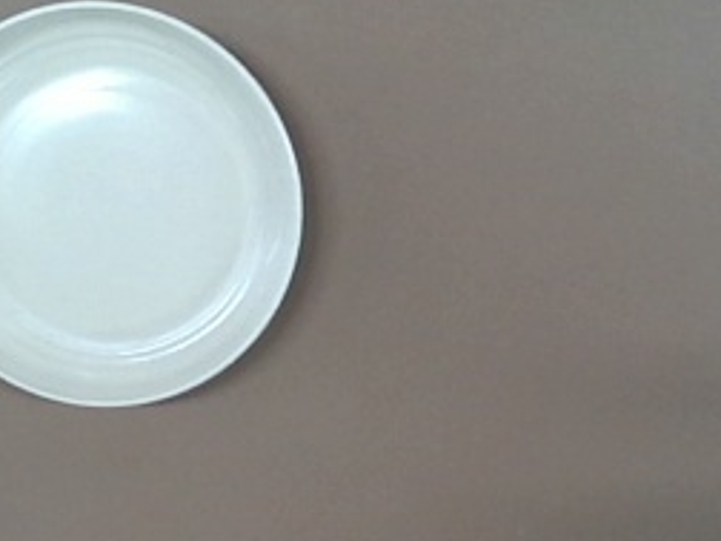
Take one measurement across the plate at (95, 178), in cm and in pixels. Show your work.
Actual size ≈ 19.9 cm
Edges: (100, 1), (100, 405)
Size in pixels = 405 - 1 = 404 px
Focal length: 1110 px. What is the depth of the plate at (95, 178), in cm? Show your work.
Depth = focal length · actual size / size in pixels = 1110 · 19.9 / 404 = 54.7 cm
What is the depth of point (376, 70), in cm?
55.0
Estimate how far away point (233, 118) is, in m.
0.545
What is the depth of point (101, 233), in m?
0.564
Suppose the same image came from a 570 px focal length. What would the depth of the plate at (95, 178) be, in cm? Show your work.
Depth = focal length · actual size / size in pixels = 570 · 19.9 / 404 = 28.1 cm
